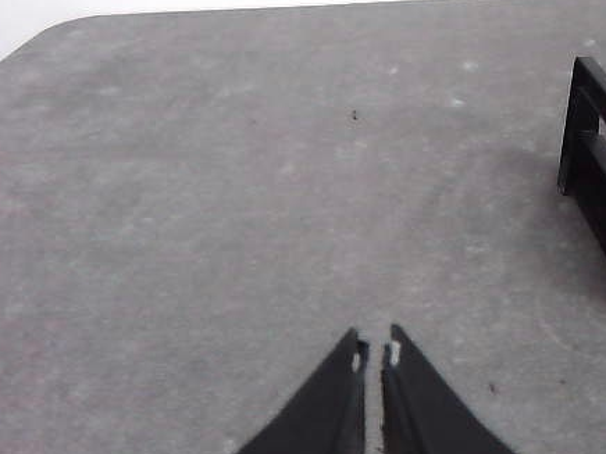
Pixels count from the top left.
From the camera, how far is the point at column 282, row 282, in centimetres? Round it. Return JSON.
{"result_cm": 33}
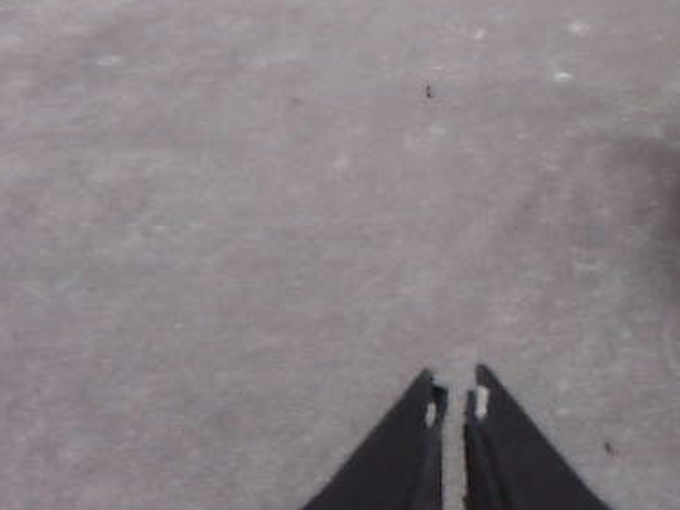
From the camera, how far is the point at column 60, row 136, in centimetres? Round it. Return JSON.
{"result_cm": 48}
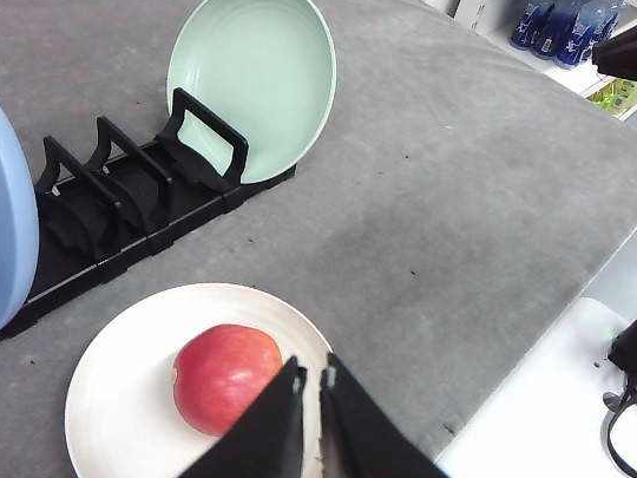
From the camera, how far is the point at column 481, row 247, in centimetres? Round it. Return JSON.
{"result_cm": 60}
